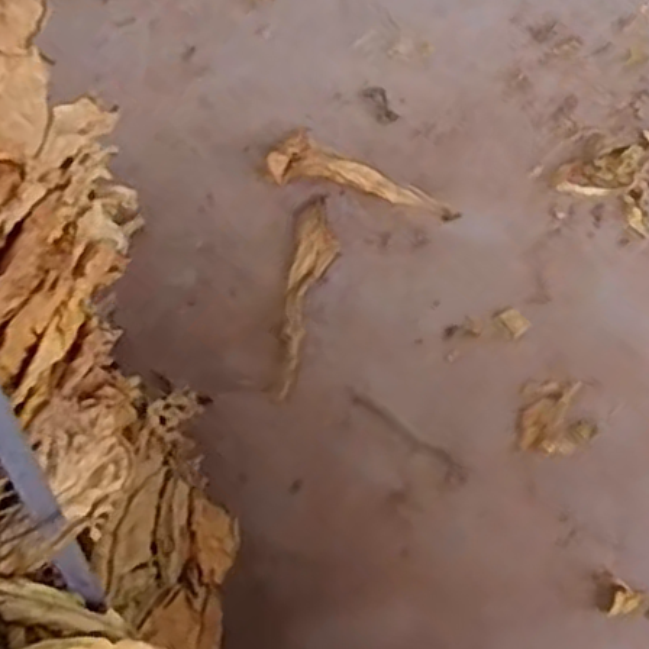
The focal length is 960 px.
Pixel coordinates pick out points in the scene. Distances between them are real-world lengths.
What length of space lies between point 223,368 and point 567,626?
563mm

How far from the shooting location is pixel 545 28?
5.113 ft

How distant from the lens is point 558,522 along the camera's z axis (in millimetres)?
1286

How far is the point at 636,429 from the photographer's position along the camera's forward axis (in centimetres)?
133.0

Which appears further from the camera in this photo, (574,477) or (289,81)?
(289,81)

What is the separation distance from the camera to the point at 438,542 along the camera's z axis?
1.270 m

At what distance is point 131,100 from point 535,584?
920mm

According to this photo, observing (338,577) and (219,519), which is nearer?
(219,519)

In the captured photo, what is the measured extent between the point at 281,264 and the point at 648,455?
0.575m

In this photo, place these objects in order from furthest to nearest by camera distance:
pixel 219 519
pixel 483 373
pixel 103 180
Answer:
pixel 483 373, pixel 219 519, pixel 103 180

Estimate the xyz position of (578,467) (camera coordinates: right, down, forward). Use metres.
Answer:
(0.344, 0.193, 1.313)

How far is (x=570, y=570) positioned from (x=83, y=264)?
812mm

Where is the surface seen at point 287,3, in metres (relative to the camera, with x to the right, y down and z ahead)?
(-0.061, -0.528, 1.564)

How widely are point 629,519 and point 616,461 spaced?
0.256ft

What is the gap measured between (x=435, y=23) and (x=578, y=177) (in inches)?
13.76

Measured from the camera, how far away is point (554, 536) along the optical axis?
1276 mm

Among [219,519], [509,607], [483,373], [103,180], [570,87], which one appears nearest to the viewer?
[103,180]

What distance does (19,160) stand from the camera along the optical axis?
0.565m

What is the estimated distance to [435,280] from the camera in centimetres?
140.9

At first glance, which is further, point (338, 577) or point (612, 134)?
point (612, 134)

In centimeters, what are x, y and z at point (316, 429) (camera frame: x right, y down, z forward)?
(-1.1, 14.5, 133.2)

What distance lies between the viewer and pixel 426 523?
1281 millimetres

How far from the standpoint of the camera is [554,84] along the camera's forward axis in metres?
1.519
